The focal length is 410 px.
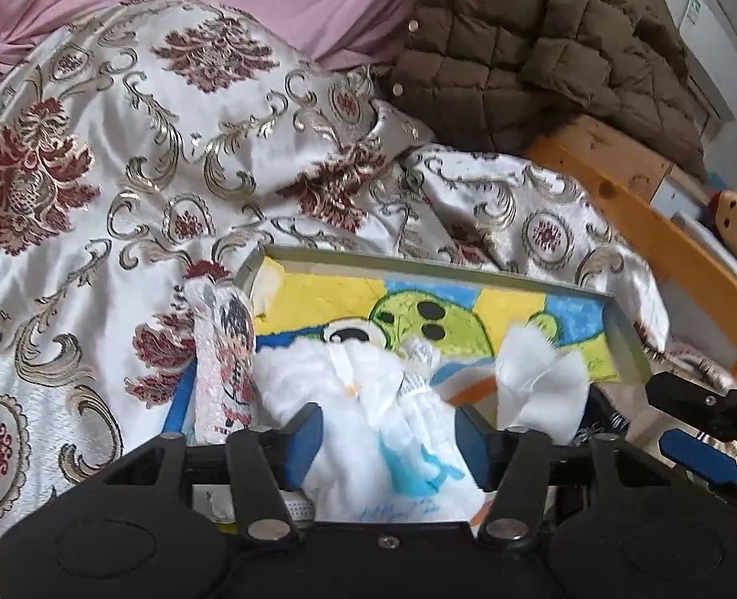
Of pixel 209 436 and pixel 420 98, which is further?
pixel 420 98

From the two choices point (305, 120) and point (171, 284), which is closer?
point (171, 284)

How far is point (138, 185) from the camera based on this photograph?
0.389 meters

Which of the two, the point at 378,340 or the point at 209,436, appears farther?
the point at 378,340

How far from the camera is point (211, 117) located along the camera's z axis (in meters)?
0.414

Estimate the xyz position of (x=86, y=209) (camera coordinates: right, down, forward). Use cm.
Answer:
(-29.9, -9.7, 34.6)

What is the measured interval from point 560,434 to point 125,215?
442 mm

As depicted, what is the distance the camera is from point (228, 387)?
20.9 centimetres

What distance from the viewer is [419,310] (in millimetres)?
364

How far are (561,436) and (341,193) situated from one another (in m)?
0.400

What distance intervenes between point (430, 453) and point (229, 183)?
14.33 inches

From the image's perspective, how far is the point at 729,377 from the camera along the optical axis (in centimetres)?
30.2

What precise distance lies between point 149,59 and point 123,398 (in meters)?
0.431

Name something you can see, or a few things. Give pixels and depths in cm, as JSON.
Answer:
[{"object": "wooden bed rail", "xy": [673, 249], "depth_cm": 39.7}, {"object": "crumpled white tissue-like cloth", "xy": [542, 379], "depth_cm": 20.6}, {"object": "shallow grey-rimmed tray", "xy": [626, 330], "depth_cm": 34.2}, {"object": "brown quilted jacket", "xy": [535, 48], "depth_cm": 52.7}]

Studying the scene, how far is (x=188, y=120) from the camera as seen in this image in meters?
0.398

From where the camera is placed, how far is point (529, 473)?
74 millimetres

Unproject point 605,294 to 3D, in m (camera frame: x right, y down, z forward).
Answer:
(0.246, -0.007, 0.373)

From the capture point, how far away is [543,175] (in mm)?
509
